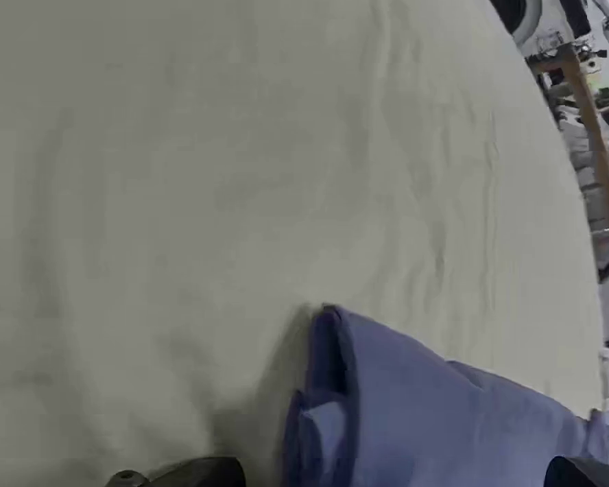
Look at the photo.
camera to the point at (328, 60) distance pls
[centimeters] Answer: 17.8 cm
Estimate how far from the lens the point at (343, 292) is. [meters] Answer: 0.152 m
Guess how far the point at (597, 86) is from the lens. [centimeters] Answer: 510.1 cm
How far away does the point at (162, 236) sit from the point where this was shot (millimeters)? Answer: 105 mm
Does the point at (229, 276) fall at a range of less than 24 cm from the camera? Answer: Yes
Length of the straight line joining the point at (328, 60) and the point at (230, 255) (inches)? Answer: 4.5 in
